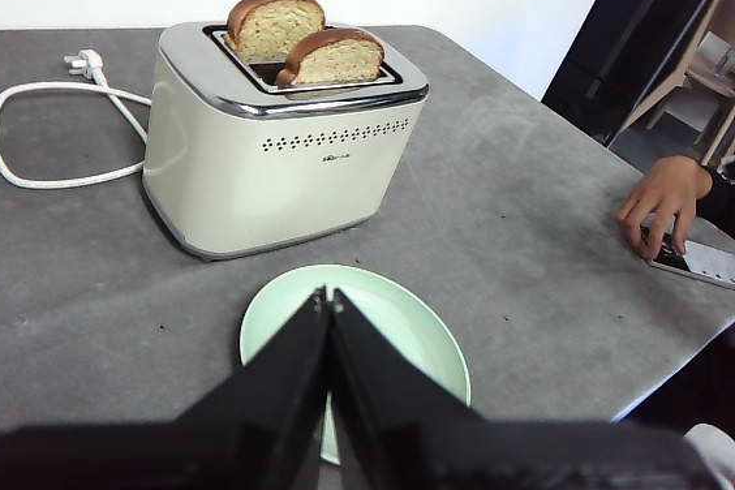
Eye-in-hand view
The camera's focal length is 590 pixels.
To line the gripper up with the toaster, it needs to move 2.2 in to the left.
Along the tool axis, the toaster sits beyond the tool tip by 13.8 in.
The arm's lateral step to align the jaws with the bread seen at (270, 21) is 2.0 in to the left.
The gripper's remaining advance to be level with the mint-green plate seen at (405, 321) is 14.2 in.
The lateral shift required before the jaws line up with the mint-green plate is 2.9 in to the right.
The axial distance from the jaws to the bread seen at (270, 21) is 17.3 in.
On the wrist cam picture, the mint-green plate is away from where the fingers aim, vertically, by 9.4 in down.
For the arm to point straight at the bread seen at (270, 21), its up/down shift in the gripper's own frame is 1.0 in up.
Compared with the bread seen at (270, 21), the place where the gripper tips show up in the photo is lower.
